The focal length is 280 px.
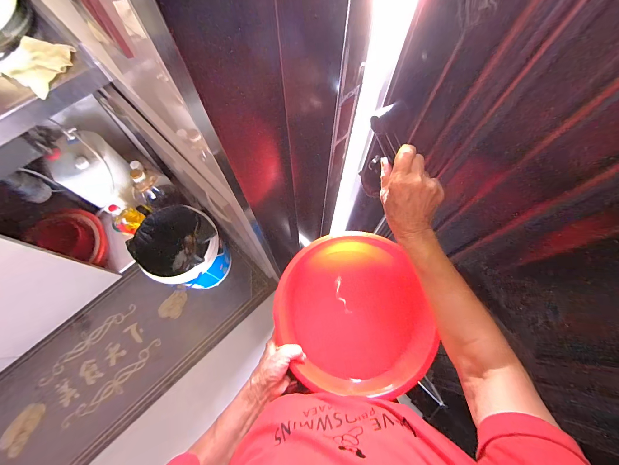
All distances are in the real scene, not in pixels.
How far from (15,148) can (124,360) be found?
92.3 cm

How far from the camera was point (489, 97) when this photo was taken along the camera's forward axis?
11.67 inches

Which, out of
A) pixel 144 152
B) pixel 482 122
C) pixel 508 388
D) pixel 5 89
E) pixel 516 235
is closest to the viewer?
pixel 508 388

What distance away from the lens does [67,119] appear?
1.128m

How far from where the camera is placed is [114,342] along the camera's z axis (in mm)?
1261

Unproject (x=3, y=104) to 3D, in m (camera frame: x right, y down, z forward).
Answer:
(-0.855, -0.358, 0.777)

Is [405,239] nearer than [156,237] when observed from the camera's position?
Yes

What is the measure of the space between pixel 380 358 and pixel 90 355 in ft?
4.489

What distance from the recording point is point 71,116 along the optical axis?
3.738 ft

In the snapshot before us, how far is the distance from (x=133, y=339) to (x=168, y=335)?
150 mm

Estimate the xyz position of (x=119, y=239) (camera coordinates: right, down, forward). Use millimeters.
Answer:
(-910, 34, 1331)

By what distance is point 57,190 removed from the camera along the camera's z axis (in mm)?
1142

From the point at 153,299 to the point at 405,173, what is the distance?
131.8cm

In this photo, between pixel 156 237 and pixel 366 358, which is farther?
pixel 156 237

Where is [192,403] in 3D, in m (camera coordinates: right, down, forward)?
(-0.510, 0.747, 1.213)

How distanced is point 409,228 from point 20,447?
175.5 centimetres

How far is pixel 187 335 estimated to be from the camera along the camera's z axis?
133.7cm

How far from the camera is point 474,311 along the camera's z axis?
1.105 feet

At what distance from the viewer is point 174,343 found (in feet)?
4.281

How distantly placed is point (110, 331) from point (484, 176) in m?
1.535

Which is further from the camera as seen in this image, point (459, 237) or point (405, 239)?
point (459, 237)

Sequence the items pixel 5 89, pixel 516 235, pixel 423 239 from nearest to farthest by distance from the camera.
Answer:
pixel 423 239, pixel 516 235, pixel 5 89

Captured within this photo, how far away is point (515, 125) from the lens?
0.303 m
